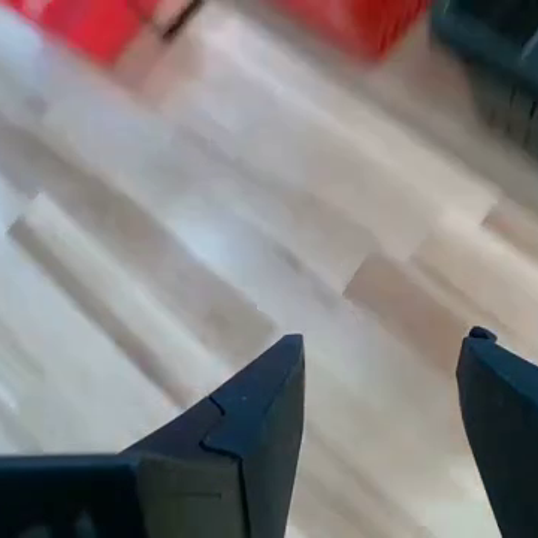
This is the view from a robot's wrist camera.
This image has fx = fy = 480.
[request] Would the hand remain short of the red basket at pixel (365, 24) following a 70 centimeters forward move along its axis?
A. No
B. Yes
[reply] A
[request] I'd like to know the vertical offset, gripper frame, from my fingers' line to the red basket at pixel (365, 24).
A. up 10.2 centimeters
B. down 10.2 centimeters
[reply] A
